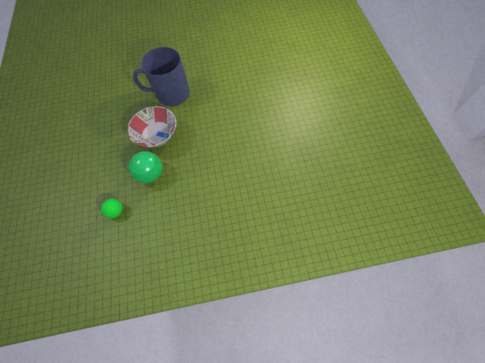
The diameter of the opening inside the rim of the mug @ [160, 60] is 9 cm.
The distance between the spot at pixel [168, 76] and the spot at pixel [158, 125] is 11 cm.
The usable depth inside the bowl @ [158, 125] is 5 cm.
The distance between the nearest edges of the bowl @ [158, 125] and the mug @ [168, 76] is 4 cm.
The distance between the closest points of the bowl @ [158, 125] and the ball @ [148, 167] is 1 cm.
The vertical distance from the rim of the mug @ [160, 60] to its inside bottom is 10 cm.
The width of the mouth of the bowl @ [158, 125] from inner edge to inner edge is 10 cm.
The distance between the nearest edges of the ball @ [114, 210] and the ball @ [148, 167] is 5 cm.
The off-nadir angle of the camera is 25 degrees.
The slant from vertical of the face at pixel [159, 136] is 90 degrees.
